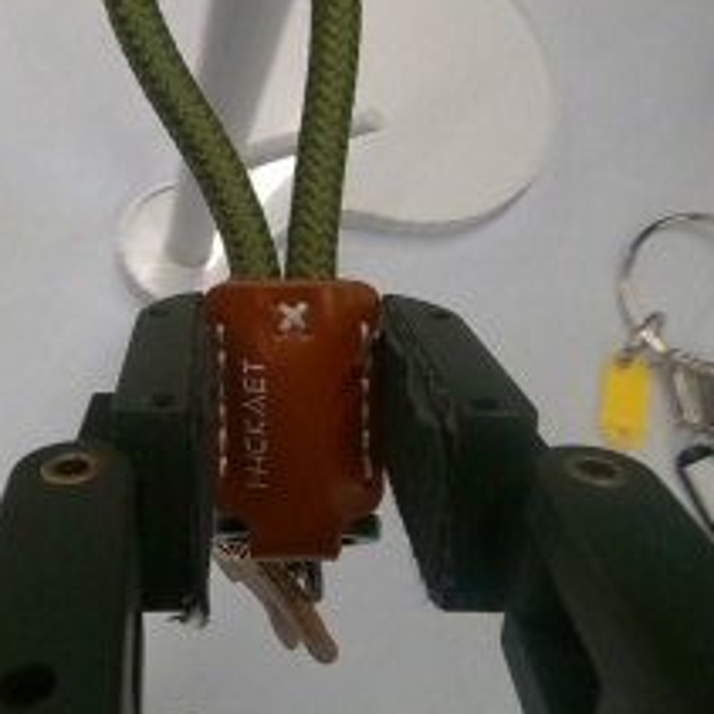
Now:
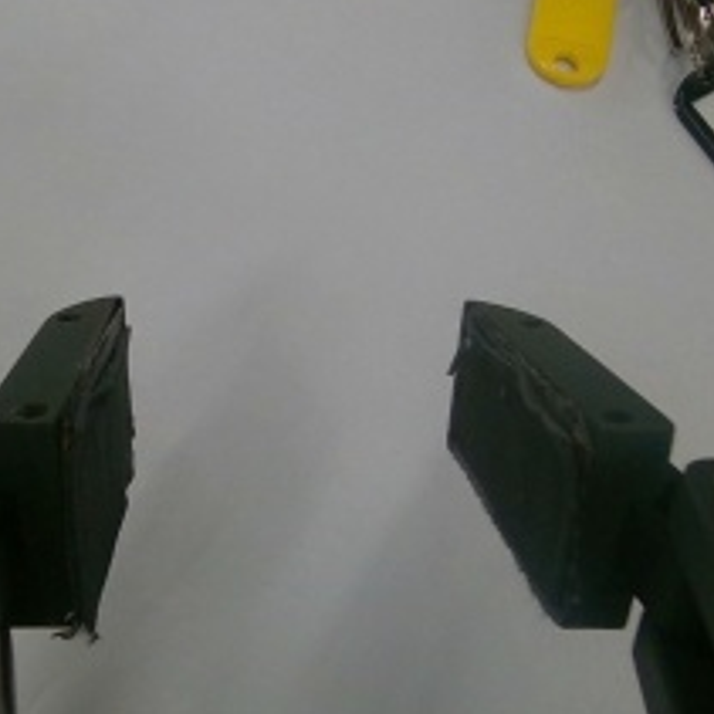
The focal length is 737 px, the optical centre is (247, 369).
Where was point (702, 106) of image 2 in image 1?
[690, 470]
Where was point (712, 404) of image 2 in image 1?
hidden
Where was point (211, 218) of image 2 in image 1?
hidden
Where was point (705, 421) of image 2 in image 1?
hidden
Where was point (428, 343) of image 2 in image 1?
hidden
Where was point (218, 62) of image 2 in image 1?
hidden
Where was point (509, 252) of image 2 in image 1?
hidden
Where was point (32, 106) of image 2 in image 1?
hidden
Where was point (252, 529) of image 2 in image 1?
out of view
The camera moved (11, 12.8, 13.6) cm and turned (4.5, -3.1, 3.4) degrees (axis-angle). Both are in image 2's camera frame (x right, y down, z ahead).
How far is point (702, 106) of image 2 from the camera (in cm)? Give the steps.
Match in image 1: (690, 470)
Lens distortion: small
Corrected for the turn = (690, 470) rotated by (-4.5, 3.1, -3.4) degrees = (760, 505)
Parallax in y = 505 - 106 = 399 px
Pixels from centre = 505 - 369 = 136 px
Depth = (focal length × move down - pixels from centre × move ahead) / parallax = (737 × 12.8 - 136 × 13.6) / 399 = (9433.6 - 1849.6) / 399 = 7584 / 399 = 19.0 cm
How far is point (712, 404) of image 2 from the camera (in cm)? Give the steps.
Match in image 1: hidden, so can't triangulate
Estimated depth ≈ 16.7 cm
